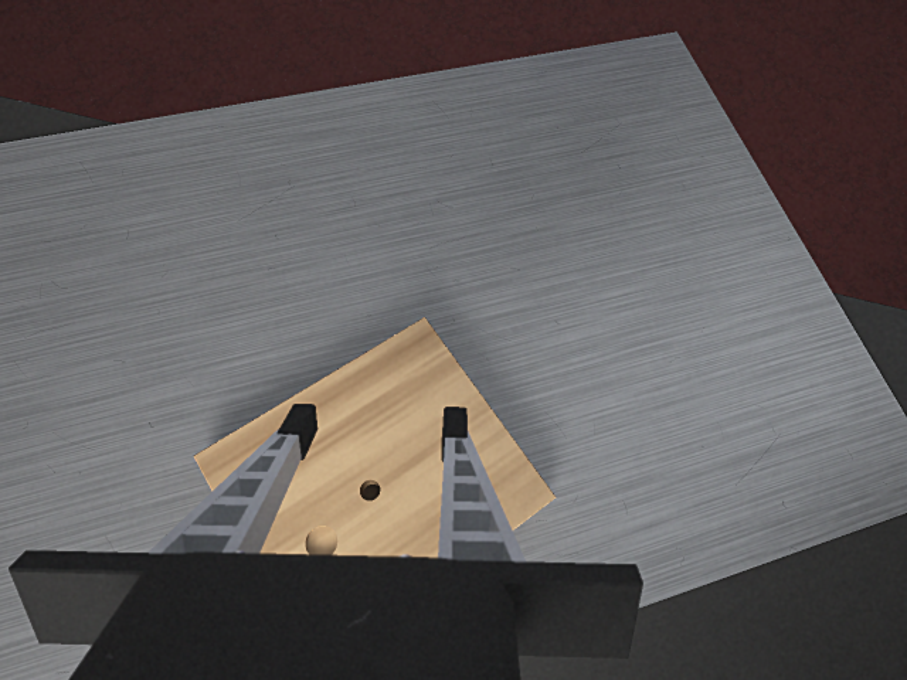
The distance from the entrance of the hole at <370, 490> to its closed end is 1.5cm.
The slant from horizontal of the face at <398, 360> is 0 degrees.
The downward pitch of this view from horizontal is 68 degrees.
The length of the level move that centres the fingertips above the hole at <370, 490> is 2.0cm.
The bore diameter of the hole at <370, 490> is 0.9cm.
